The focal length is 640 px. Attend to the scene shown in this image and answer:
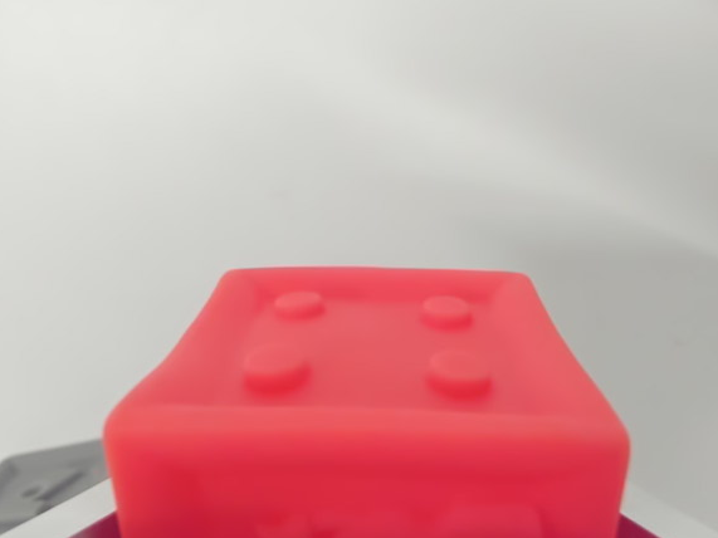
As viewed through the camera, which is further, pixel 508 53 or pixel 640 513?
pixel 508 53

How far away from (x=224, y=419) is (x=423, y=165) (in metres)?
0.15

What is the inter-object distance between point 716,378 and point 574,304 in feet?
0.19

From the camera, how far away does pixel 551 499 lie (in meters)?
0.07

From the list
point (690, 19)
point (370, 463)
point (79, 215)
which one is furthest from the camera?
point (79, 215)

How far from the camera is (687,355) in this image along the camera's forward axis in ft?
0.72

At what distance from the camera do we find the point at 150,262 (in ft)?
0.71

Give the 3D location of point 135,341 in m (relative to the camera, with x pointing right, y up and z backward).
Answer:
(-0.078, -0.025, -0.225)

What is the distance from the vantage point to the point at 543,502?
0.227 feet

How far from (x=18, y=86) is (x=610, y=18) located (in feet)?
0.60

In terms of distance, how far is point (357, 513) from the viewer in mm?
70

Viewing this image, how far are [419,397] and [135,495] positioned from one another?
0.03 m

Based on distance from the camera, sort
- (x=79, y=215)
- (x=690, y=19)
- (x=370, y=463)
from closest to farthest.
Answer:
(x=370, y=463) → (x=690, y=19) → (x=79, y=215)

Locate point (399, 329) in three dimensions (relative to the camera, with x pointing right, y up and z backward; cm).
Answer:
(0.6, -0.9, -9.1)

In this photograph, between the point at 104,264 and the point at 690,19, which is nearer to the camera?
the point at 690,19

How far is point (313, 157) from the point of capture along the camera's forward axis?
0.674 ft

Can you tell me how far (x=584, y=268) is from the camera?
0.21 meters

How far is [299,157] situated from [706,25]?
0.13 m

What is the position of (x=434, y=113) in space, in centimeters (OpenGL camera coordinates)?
(2.4, 4.9, -20.0)

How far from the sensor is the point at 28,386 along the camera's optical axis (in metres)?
0.23

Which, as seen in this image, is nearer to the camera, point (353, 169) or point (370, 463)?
point (370, 463)

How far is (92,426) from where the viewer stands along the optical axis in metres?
0.24

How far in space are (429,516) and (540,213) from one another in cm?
15.4
